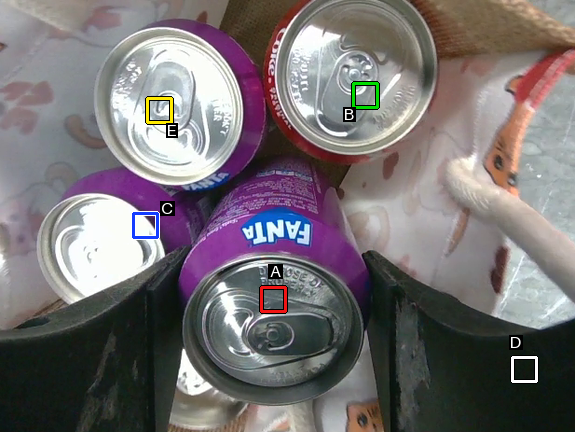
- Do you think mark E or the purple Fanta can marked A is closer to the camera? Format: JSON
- {"value": "purple Fanta can marked A"}
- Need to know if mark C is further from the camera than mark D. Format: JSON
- {"value": true}
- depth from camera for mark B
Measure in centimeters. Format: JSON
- {"value_cm": 12.2}
